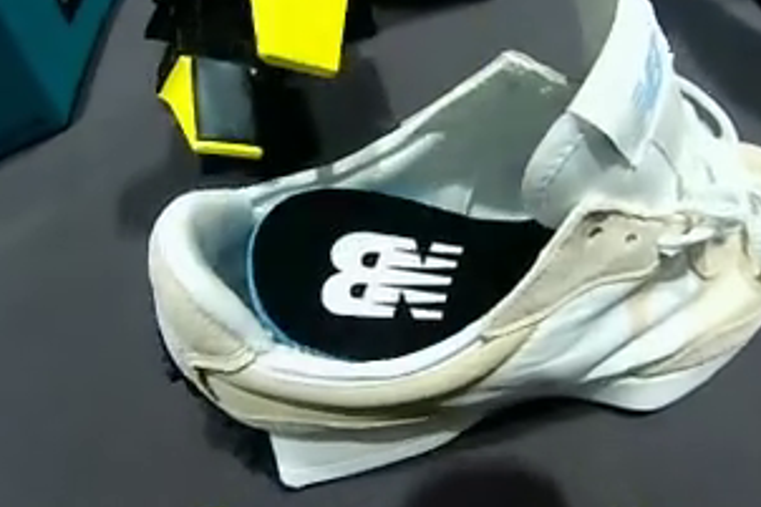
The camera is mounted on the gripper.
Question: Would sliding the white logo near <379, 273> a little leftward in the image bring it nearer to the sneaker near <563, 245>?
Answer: no

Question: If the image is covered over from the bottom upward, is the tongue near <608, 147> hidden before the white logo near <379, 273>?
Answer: no

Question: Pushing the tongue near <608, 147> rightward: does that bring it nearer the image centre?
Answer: no

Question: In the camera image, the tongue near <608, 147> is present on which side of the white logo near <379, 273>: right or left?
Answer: right

